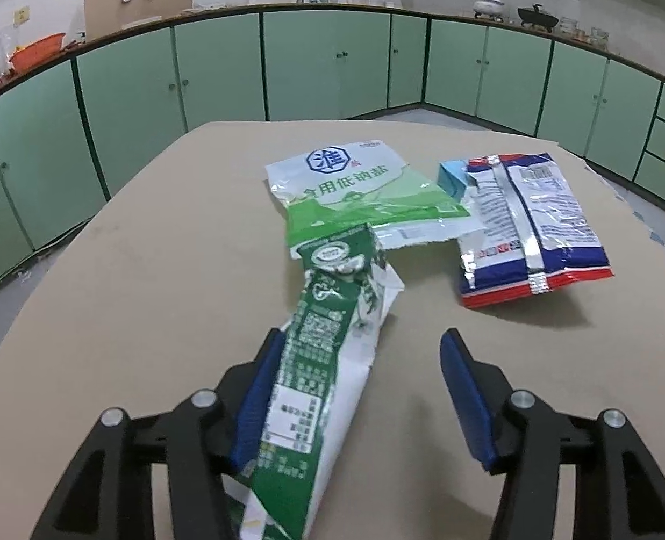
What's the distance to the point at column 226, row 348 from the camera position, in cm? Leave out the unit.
16.2
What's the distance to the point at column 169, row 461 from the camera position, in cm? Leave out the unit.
5.7
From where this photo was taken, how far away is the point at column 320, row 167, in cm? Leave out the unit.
26.6
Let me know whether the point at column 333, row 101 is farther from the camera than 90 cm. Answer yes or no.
yes
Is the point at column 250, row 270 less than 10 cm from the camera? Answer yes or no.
no
